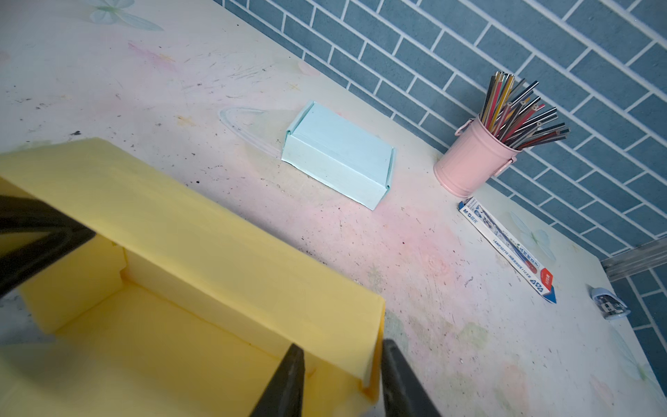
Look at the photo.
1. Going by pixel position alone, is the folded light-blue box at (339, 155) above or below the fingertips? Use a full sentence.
The folded light-blue box at (339, 155) appears above the fingertips in the camera image.
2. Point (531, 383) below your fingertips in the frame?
Yes.
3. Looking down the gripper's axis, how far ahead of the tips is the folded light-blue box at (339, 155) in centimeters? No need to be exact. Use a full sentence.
The along-axis distance from the fingertips to the folded light-blue box at (339, 155) works out to 26 centimetres.
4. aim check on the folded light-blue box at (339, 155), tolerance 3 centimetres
yes
